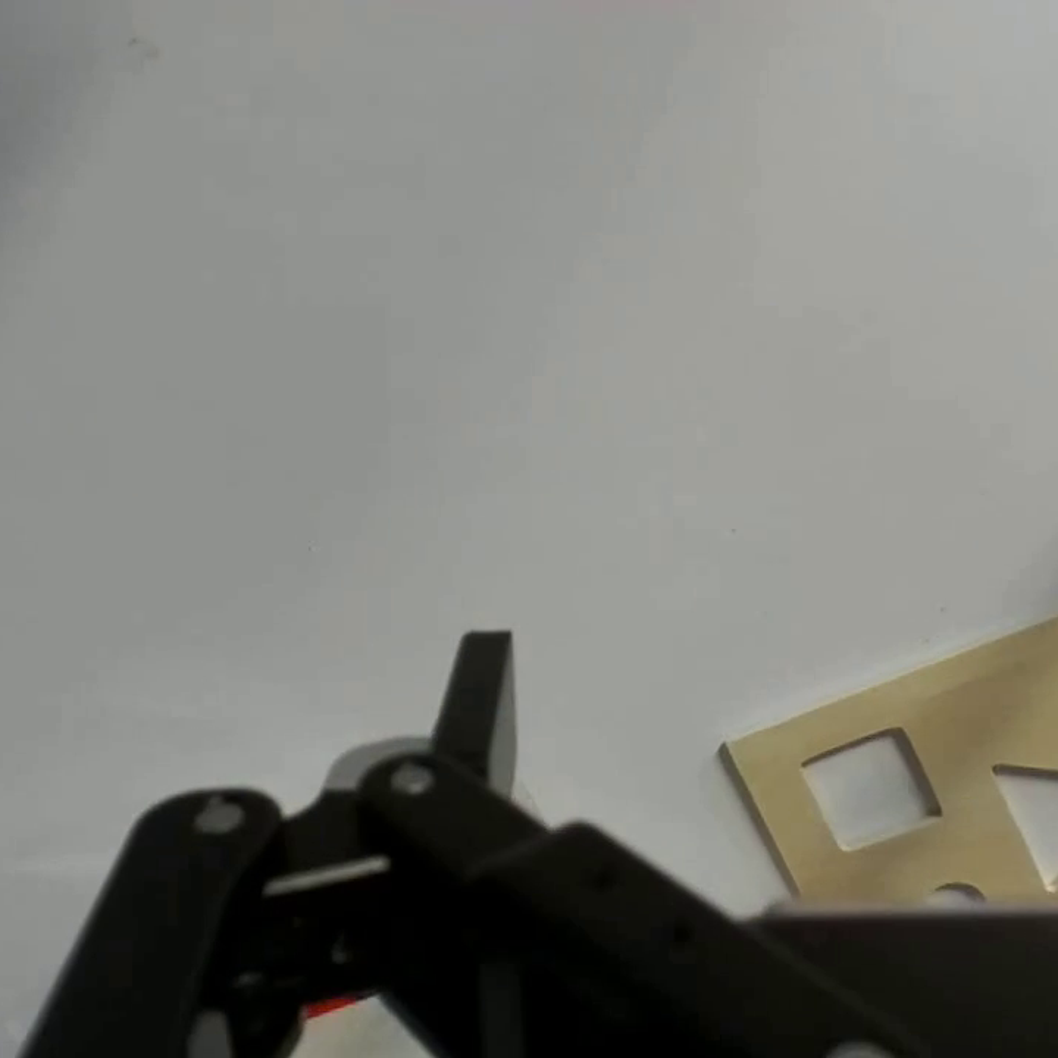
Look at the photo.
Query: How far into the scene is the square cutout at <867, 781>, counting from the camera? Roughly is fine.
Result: It's roughly 35cm from the lens.
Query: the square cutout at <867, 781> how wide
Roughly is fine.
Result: It's about 3cm across.
